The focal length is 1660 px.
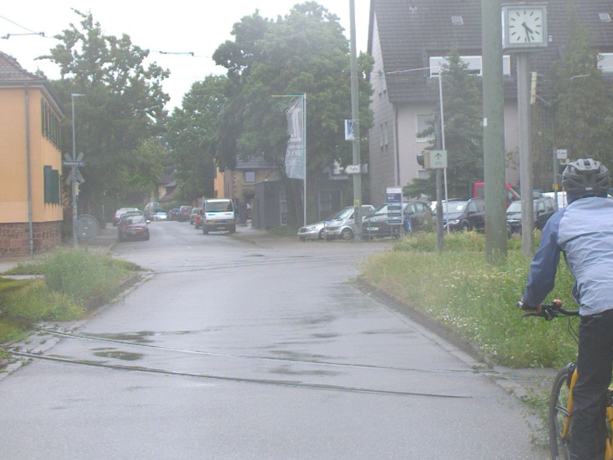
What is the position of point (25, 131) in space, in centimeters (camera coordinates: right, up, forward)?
(-1102, 383, 6479)

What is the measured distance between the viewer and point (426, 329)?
19658 mm

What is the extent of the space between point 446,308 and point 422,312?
1305mm

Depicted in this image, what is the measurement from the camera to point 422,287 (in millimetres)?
23483

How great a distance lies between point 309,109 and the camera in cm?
7994

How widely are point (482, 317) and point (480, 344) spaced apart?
71.6 inches

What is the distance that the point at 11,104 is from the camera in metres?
64.7

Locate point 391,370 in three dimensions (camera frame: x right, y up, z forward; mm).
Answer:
(758, -1245, 14751)

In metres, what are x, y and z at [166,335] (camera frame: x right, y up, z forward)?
(-1.66, -1.25, 19.71)

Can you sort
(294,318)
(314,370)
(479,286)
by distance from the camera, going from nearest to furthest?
(314,370) → (479,286) → (294,318)

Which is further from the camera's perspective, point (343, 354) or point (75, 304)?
point (75, 304)

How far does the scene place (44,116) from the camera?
6485 centimetres

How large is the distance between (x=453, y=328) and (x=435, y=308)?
2.73 meters

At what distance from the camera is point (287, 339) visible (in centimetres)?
1870

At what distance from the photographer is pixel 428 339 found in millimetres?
18104

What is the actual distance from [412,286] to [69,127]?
164ft

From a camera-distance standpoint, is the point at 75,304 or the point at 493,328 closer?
the point at 493,328

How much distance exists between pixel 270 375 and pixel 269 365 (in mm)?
980

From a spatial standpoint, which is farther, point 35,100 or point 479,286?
point 35,100

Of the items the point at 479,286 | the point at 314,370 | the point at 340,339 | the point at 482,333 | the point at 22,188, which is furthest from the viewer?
the point at 22,188

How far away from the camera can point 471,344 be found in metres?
16.7

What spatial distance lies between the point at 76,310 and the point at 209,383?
29.9 ft

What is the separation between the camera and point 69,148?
74720mm
